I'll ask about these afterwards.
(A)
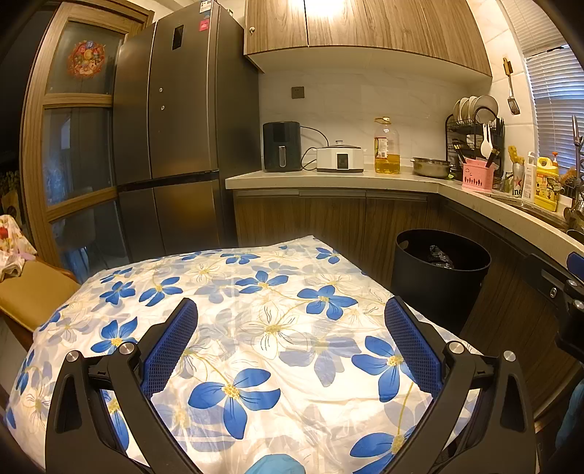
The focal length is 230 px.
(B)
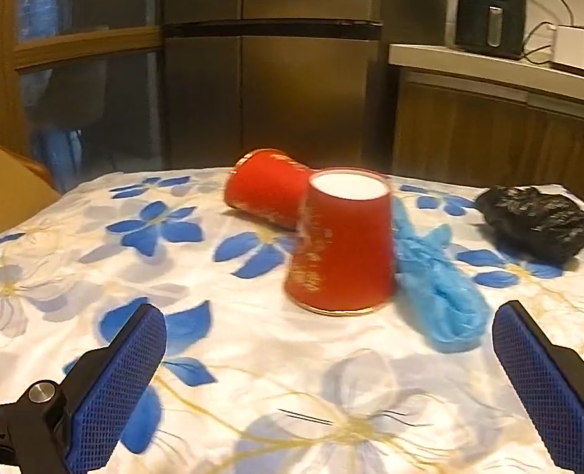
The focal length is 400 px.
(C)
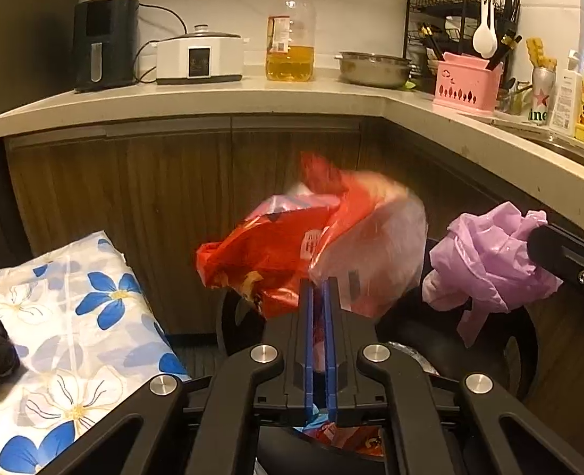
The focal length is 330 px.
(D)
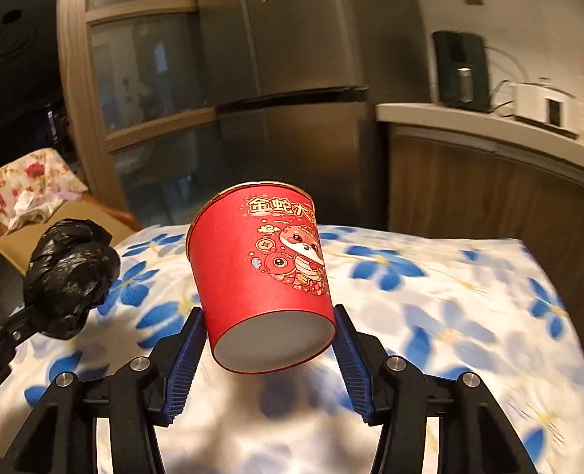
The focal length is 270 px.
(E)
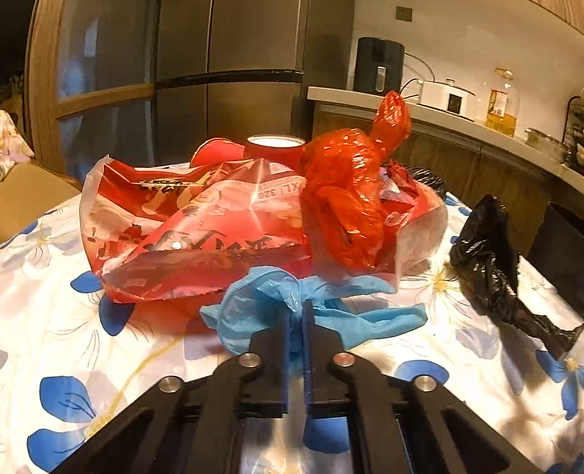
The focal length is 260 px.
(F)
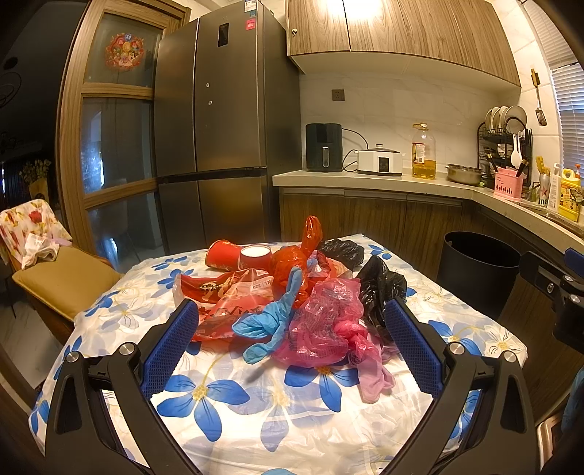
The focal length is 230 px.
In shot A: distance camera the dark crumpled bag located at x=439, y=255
Approx. 0.376 meters
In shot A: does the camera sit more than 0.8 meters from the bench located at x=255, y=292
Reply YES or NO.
NO
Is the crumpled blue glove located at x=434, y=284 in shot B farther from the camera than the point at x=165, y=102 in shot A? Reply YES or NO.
NO
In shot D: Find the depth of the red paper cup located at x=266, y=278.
Approx. 0.098 meters
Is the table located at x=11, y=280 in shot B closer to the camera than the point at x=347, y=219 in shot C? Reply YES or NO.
NO
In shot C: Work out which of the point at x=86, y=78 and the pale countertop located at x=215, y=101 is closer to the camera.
The pale countertop located at x=215, y=101
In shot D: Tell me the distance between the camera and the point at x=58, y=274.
Approx. 0.120 meters
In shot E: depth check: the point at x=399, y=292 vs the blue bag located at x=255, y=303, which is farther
The point at x=399, y=292
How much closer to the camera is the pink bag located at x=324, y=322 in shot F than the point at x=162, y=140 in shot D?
0.779 meters
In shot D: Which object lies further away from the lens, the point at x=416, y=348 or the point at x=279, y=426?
The point at x=416, y=348
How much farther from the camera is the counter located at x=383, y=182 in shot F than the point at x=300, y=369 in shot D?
0.725 meters
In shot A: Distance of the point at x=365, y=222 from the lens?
Approx. 0.961 meters
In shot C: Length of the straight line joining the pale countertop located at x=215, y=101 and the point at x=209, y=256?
Approx. 0.585 meters
